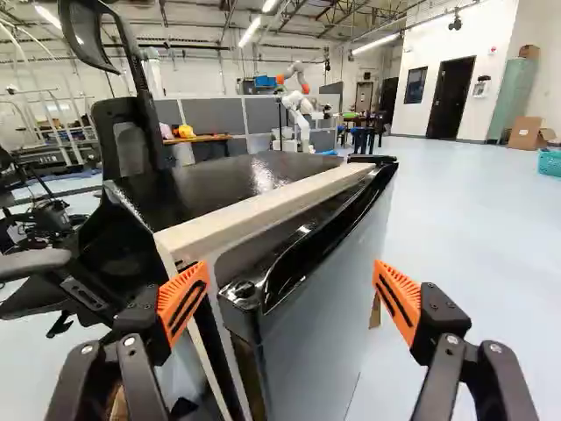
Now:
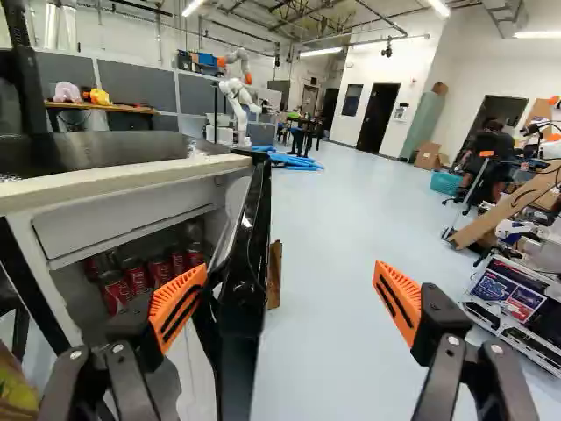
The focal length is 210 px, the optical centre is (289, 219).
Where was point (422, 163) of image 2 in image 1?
[518, 143]
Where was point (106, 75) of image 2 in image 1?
[188, 112]
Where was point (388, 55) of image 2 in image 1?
[457, 28]
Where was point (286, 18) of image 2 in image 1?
[333, 21]
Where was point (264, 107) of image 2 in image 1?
[326, 112]
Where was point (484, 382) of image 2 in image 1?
on the gripper
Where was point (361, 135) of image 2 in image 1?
[431, 122]
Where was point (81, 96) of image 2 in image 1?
[172, 133]
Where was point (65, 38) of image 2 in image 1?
[153, 86]
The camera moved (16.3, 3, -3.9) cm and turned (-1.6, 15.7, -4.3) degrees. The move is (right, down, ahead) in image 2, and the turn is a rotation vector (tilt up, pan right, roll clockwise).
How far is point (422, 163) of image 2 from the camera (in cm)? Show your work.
In image 1: (518, 143)
Lens distortion: too large to triangulate
Estimated depth ≈ 571.7 cm
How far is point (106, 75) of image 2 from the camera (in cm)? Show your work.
In image 1: (188, 112)
Lens distortion: small
Without the rotation = (188, 112) rotated by (1.6, -15.7, 4.3) degrees = (113, 71)
Parallax in x = 113 - 106 = 7 px, too small to triangulate
Estimated depth ≈ 225.0 cm
